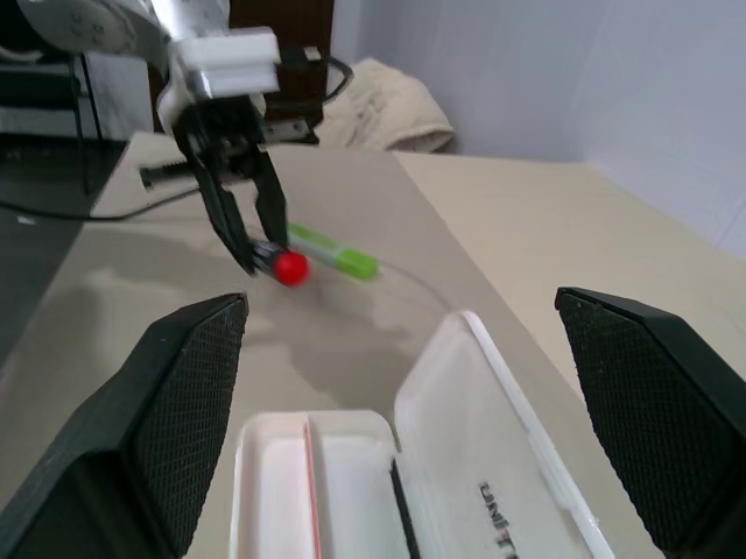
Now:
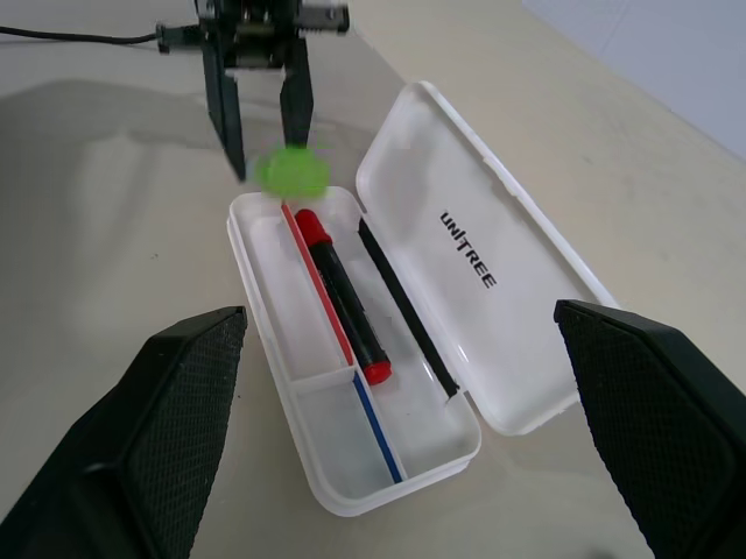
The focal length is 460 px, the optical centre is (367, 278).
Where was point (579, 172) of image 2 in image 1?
hidden
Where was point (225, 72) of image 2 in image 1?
moved
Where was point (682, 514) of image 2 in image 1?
on the gripper
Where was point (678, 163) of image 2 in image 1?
out of view
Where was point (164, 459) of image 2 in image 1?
on the gripper
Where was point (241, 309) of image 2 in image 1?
on the gripper
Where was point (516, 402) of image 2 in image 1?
out of view
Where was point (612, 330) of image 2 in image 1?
on the gripper
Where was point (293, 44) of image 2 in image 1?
moved
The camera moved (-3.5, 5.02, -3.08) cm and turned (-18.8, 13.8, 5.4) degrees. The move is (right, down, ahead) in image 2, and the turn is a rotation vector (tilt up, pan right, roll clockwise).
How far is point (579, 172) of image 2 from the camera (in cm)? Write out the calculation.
In image 1: hidden, so can't triangulate
Estimated depth ≈ 47.9 cm
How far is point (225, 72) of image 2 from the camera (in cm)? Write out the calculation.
In image 1: it moved, so can't triangulate
Estimated depth ≈ 24.7 cm
